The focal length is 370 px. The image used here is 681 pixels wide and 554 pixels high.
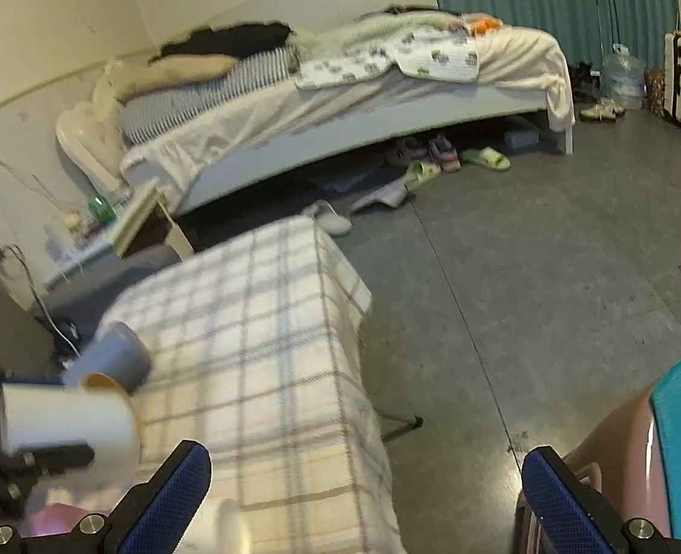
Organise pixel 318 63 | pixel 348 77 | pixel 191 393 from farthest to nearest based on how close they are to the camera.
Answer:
pixel 318 63
pixel 348 77
pixel 191 393

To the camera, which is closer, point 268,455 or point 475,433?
point 268,455

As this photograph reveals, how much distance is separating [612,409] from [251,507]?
30.92 inches

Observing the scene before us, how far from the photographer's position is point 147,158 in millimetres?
1421

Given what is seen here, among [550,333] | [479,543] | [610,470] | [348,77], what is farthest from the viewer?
[348,77]

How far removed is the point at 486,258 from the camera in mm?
1110

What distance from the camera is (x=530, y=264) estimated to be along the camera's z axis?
3.403 feet

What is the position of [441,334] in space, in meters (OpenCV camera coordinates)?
(0.265, 0.146, 0.947)

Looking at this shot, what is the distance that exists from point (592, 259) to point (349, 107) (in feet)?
3.381

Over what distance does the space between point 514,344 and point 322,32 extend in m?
2.117

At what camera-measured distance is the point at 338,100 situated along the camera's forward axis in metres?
1.352

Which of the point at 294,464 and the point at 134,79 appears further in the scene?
the point at 134,79

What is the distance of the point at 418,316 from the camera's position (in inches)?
40.14

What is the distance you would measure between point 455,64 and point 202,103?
1061 millimetres

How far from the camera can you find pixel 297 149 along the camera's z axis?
1.460 meters

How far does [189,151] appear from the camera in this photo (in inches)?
56.79

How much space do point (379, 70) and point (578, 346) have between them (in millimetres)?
1170

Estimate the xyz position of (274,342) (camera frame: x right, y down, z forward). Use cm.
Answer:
(-6.6, 6.4, 36.6)

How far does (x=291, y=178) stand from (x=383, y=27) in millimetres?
948

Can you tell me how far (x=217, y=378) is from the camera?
0.355 meters

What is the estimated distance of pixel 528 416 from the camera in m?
0.699

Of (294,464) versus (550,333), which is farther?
(550,333)

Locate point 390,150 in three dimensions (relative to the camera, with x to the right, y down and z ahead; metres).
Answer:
(0.235, -0.634, 1.782)
